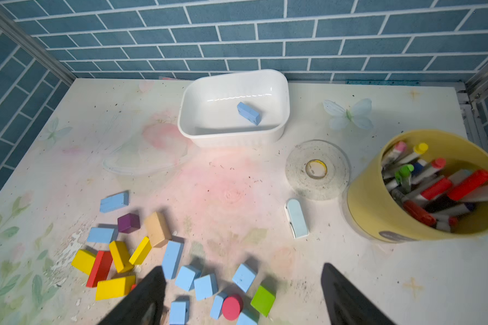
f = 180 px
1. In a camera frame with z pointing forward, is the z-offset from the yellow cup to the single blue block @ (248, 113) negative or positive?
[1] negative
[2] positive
[2] positive
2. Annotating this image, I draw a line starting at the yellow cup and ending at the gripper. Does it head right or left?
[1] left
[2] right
[1] left
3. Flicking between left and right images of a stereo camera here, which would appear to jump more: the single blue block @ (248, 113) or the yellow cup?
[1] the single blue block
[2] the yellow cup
[2] the yellow cup
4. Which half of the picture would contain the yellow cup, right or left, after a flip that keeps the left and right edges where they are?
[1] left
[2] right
[2] right
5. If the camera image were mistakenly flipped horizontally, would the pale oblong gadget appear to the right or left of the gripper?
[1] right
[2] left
[2] left
